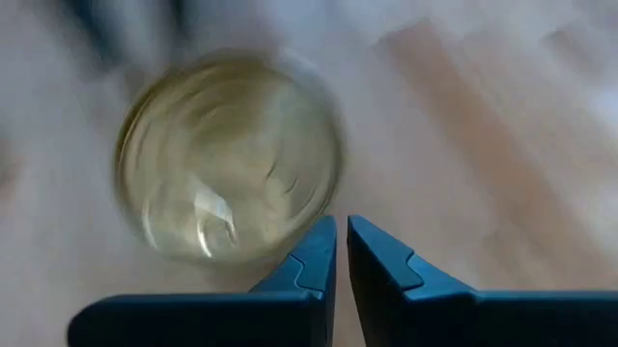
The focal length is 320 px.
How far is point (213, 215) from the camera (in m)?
0.145
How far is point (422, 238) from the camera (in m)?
0.148
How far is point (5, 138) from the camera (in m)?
0.149
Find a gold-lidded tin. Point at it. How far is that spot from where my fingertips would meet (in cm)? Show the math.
Where the fingertips would meet: pixel (346, 228), depth: about 10.9 cm
Gold-lidded tin: pixel (228, 159), depth: about 15.3 cm
Ahead = object depth - fingertip depth = 15.3 - 10.9 = 4.4 cm
Right of the fingertips: about -5.3 cm
Down from the fingertips: about -2.6 cm
Distance = sqrt(ahead^2 + right^2 + down^2) = sqrt(4.4^2 + (-5.3)^2 + (-2.6)^2) = 7.4 cm
